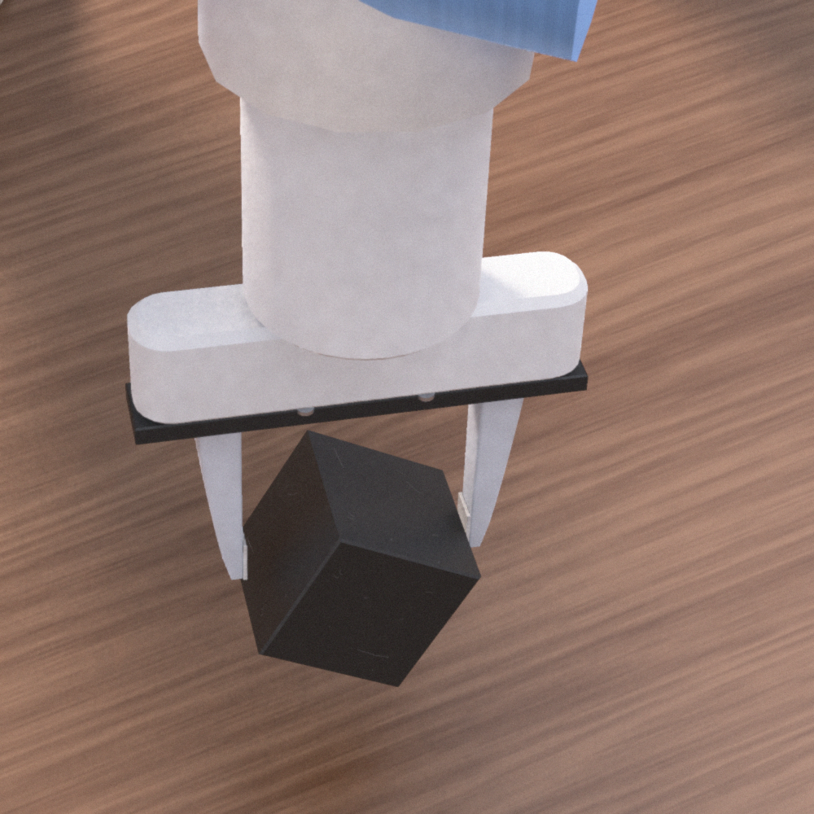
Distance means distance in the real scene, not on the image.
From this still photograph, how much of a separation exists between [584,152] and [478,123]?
1.073 ft

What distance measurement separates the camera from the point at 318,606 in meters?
0.614

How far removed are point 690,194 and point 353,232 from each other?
1.108 feet

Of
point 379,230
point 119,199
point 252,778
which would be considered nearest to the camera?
point 379,230

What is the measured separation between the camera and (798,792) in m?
0.718

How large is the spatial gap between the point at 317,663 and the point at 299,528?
4.1cm

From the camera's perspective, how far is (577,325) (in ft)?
1.923

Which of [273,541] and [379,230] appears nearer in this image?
[379,230]

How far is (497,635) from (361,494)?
0.138m

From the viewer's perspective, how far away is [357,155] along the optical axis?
0.509 m

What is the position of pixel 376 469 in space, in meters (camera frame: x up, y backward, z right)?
(-0.019, -0.637, -0.009)

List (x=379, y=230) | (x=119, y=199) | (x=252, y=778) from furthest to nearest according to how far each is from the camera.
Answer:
(x=119, y=199)
(x=252, y=778)
(x=379, y=230)

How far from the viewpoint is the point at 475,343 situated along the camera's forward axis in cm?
57.9

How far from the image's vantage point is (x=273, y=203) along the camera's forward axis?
1.735ft

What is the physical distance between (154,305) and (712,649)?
270 millimetres

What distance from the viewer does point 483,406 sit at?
602 mm

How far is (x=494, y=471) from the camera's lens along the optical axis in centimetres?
62.1

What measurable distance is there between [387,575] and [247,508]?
158 millimetres

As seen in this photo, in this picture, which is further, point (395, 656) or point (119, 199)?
point (119, 199)

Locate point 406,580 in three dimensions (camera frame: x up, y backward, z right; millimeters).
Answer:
(-50, -615, 0)

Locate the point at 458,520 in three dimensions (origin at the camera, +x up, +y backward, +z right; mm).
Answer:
(-34, -640, 16)

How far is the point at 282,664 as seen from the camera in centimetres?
73.3

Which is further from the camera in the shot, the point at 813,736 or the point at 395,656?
the point at 813,736
